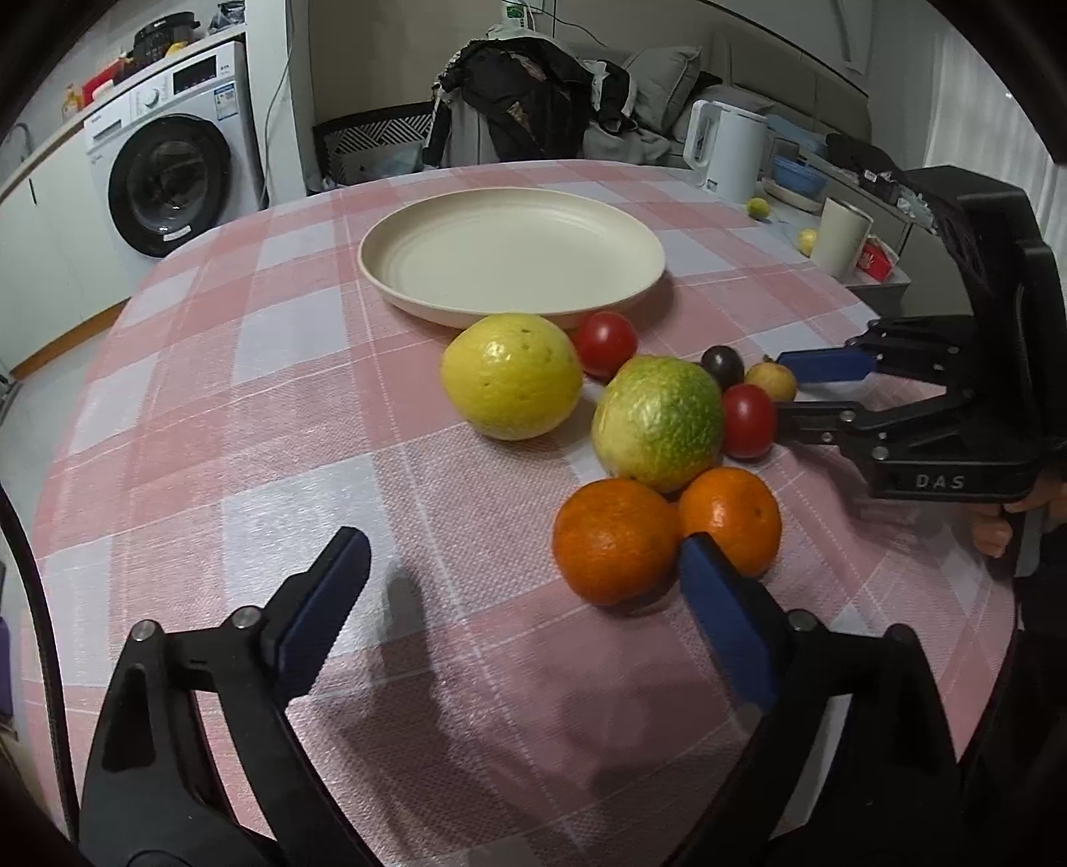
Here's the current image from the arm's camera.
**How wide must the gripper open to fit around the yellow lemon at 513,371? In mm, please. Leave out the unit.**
47

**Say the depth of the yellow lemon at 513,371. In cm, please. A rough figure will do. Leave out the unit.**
14

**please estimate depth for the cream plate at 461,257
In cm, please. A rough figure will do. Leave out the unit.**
26

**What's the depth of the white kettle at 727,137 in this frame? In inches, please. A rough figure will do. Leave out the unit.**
25

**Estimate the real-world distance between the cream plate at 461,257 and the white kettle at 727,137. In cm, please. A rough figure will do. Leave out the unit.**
76

